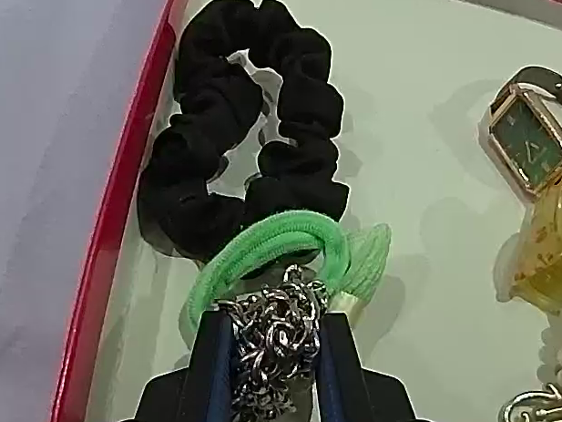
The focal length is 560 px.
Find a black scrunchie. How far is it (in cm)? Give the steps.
Pixel: (219, 99)
Edge pixels: (160, 132), (339, 121)
Apparent size = sqrt((339 - 160)^2 + (132 - 121)^2) = 179 px
Actual size ≈ 5.3 cm
Distance = focal length * actual size / apparent size = 560 * 5.3 / 179 = 16.6 cm
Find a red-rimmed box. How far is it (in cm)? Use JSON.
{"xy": [412, 5], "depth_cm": 23.5}
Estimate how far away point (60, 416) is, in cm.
10.1
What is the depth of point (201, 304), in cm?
13.6
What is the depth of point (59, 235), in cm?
14.7
